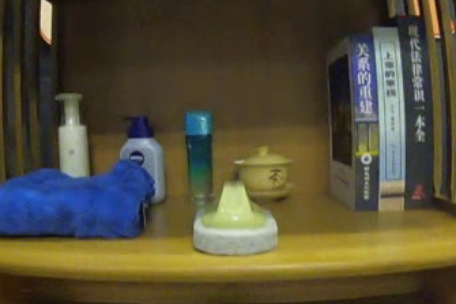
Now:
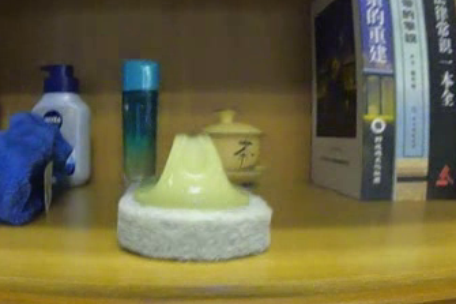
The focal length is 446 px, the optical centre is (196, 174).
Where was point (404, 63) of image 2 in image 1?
[386, 112]
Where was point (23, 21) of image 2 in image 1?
[102, 75]
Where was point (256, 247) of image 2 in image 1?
[268, 249]
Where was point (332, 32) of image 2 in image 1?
[340, 81]
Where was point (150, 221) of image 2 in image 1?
[211, 235]
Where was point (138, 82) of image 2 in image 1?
[197, 128]
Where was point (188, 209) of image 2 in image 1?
[231, 229]
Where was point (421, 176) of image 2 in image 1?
[399, 193]
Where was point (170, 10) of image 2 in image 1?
[217, 65]
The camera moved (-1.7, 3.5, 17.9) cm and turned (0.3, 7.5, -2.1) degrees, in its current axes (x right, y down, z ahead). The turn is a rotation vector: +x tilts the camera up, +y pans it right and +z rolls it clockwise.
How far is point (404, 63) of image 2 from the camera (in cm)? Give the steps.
In image 1: (386, 112)
Lens distortion: too large to triangulate
Estimated depth ≈ 35.3 cm
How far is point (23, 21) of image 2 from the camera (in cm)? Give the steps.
In image 1: (102, 75)
Lens distortion: too large to triangulate
Estimated depth ≈ 50.5 cm
